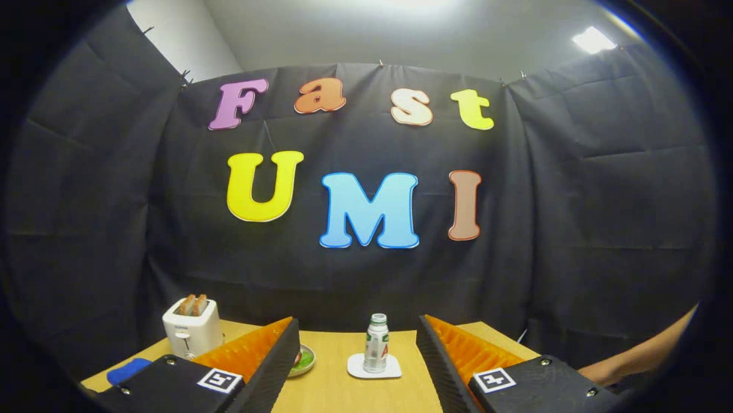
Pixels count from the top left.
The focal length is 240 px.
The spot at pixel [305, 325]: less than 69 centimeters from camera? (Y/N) N
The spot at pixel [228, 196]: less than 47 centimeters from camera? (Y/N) N
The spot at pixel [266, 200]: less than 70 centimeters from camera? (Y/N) N
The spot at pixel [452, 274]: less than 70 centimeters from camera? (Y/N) N
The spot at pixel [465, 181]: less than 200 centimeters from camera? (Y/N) Y
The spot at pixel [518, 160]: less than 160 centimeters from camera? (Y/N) Y
